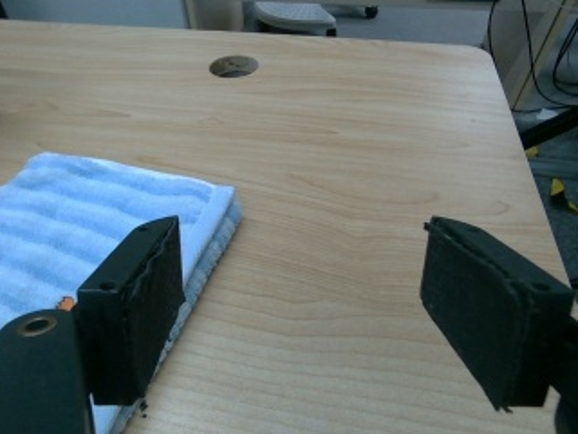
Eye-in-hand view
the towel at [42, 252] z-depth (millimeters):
204
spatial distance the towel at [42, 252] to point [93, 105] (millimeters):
184
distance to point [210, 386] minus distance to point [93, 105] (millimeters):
-167
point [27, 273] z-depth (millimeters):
195
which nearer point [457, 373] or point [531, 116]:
point [457, 373]
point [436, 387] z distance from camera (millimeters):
173
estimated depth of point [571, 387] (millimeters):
65
